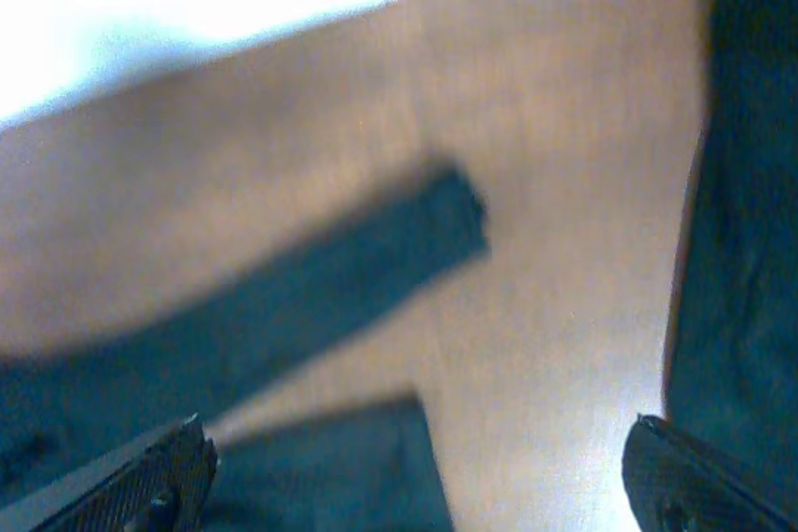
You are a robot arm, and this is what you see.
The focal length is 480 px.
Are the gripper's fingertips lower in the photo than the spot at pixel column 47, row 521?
No.
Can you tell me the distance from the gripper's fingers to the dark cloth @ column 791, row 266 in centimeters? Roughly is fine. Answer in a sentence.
The distance from the fingertips to the dark cloth @ column 791, row 266 is 29 cm.
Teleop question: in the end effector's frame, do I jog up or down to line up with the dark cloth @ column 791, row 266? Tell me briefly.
Move the gripper down.
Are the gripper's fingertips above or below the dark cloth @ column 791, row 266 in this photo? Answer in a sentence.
In the photo, the gripper's fingertips are below the dark cloth @ column 791, row 266.
